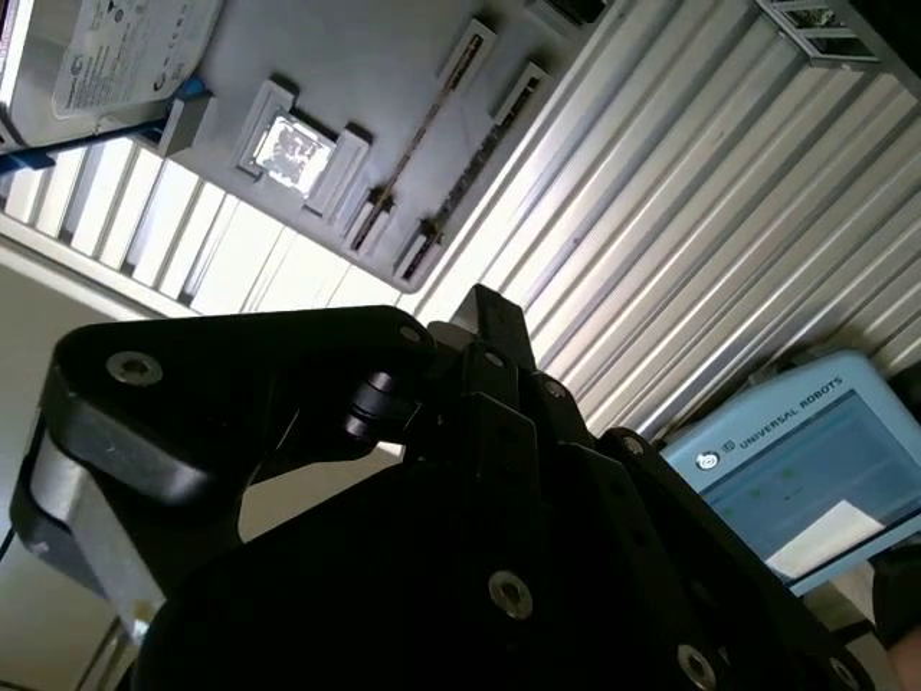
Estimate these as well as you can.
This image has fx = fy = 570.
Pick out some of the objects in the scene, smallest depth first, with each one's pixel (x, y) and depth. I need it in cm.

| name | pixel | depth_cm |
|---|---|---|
| gray plastic board | [374, 66] | 31.2 |
| silver cpu chip | [291, 153] | 32.1 |

